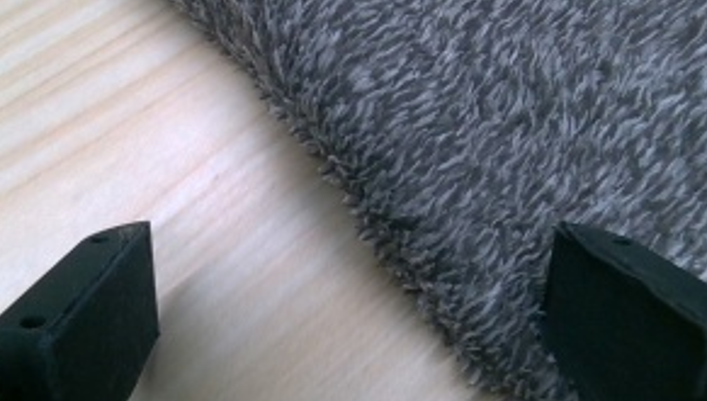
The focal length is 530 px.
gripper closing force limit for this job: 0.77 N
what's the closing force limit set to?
0.77 N
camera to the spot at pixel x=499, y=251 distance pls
0.094 metres
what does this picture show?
a fuzzy dark grey piece of fabric lies on a pale wooden surface, with two black gripper fingers at the lower edges of the view.
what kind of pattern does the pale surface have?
it has streaky wood grain running diagonally.
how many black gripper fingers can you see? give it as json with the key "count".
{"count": 2}
